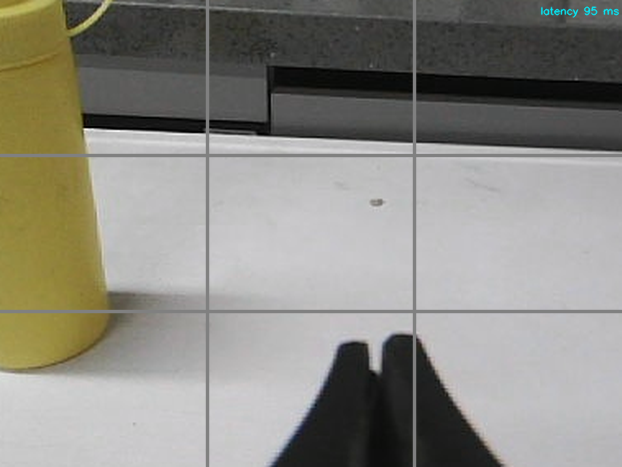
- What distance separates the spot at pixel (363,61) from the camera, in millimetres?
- 551 mm
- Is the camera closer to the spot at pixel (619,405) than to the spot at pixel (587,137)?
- yes
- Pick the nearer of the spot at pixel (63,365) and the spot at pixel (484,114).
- the spot at pixel (63,365)
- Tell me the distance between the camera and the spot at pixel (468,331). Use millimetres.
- 403 mm
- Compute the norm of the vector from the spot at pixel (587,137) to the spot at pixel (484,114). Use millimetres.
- 78 mm
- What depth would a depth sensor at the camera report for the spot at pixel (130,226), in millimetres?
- 491 mm
